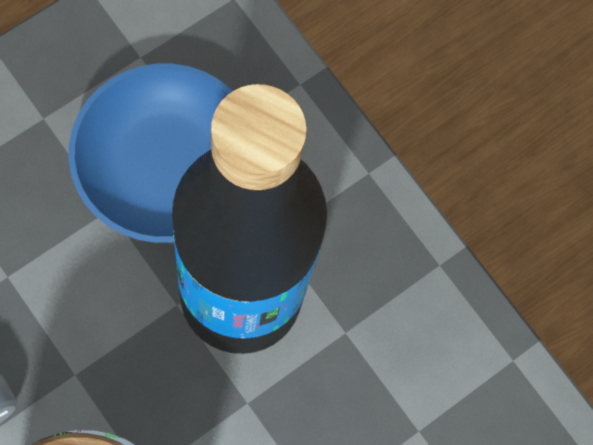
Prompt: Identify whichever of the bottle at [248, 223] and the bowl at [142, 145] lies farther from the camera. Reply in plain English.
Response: I'd go with the bowl.

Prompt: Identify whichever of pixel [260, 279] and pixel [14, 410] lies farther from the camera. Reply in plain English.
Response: I'd go with pixel [14, 410].

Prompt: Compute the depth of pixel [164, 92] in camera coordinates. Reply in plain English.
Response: It's about 64.0 centimetres away.

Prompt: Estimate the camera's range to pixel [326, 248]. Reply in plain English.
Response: Around 63.2 centimetres.

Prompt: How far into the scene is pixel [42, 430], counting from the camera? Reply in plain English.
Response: I'd estimate 59.8 centimetres.

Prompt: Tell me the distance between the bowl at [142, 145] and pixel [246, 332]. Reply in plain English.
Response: roughly 12.7 centimetres

